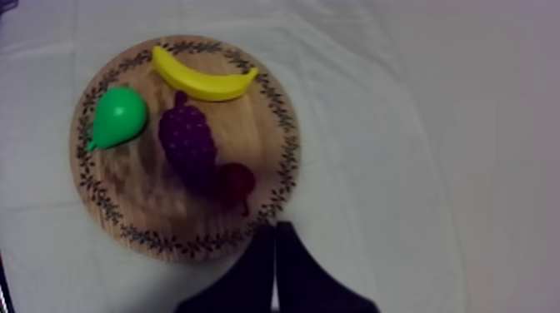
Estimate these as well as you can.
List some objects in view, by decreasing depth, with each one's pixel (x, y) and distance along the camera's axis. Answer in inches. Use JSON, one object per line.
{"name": "yellow banana", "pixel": [198, 85], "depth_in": 15.2}
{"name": "red toy cherry", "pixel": [234, 182], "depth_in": 14.3}
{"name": "round wooden board", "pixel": [130, 189], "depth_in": 14.1}
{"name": "purple grape bunch", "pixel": [187, 143], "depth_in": 13.8}
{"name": "green toy pear", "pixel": [121, 113], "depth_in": 12.9}

